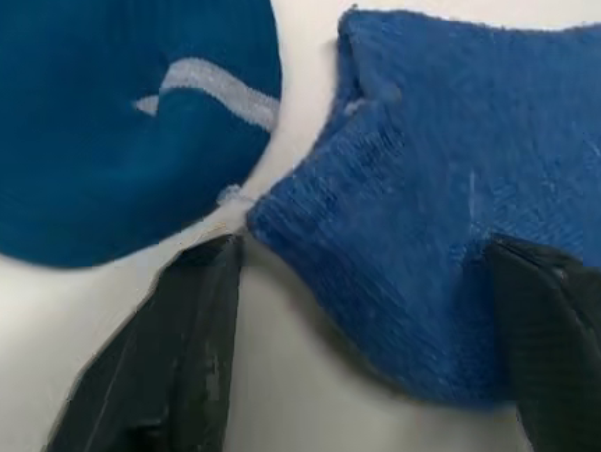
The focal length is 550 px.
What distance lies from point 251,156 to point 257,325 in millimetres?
33

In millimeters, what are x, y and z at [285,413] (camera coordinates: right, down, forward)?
(-2, 29, 89)

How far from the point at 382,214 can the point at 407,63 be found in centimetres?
3.7

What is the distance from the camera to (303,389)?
0.297 feet

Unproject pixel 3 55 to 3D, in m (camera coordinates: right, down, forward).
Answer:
(-0.059, -0.034, 0.108)

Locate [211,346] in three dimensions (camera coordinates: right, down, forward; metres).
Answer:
(-0.012, 0.016, 0.074)

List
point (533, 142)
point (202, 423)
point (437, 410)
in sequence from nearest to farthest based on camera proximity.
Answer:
point (202, 423)
point (437, 410)
point (533, 142)

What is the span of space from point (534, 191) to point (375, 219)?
37 mm

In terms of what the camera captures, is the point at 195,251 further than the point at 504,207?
No

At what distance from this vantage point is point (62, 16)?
0.374 feet

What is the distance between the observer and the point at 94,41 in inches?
4.33

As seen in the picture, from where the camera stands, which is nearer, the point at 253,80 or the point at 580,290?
the point at 580,290

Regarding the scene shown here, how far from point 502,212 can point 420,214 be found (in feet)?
0.060

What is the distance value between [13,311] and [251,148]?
49 millimetres

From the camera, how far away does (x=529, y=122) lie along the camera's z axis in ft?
0.376

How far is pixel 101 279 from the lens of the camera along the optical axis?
9.4cm

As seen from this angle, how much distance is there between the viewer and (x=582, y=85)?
12.4 centimetres

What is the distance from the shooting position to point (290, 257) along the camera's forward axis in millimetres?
91

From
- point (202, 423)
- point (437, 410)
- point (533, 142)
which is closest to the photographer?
point (202, 423)

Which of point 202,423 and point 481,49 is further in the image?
point 481,49

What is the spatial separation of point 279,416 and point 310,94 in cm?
6.9

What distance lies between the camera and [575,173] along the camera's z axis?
111 millimetres

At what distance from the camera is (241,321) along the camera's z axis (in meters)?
0.094
